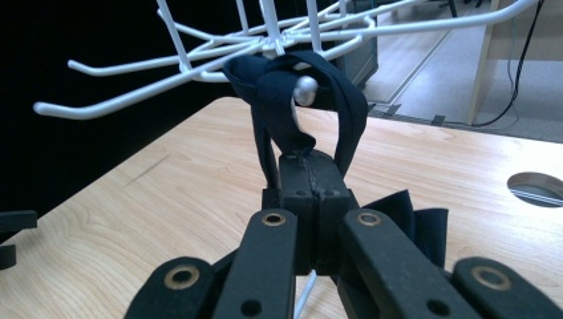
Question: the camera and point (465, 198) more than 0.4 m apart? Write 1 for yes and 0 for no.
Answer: 0

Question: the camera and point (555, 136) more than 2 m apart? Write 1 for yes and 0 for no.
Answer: 0

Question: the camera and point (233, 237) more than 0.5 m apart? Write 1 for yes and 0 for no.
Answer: 0

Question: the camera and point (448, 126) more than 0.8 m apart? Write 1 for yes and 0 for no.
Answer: 1

